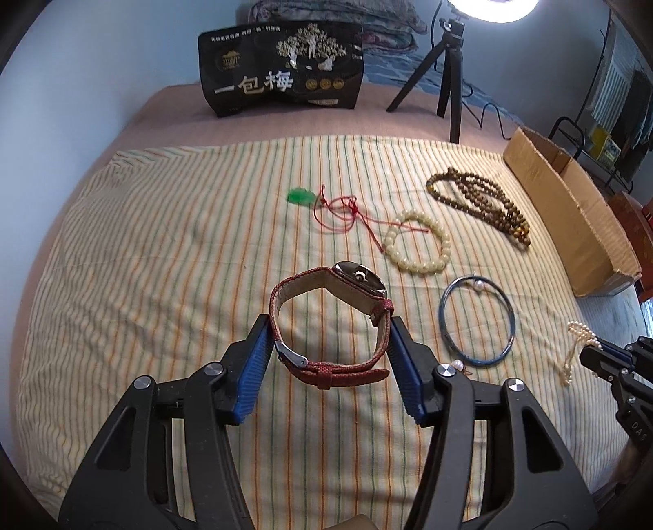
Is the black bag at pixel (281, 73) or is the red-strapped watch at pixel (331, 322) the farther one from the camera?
black bag
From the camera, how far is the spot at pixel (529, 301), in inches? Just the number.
6.4
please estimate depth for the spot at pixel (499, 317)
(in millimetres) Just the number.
154
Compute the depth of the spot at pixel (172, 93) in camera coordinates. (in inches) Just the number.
14.0
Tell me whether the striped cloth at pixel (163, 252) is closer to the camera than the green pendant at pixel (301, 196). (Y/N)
Y.
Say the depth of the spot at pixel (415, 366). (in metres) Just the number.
0.077
